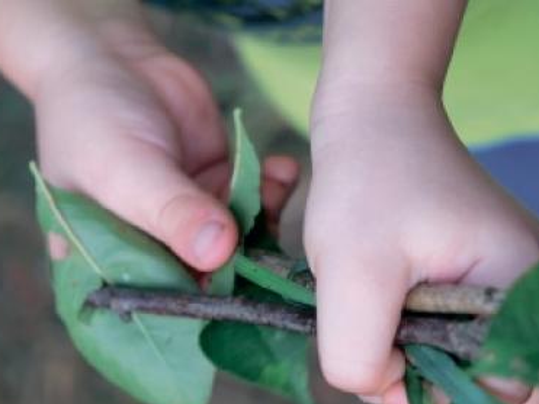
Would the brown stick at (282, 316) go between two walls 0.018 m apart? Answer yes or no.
Yes.

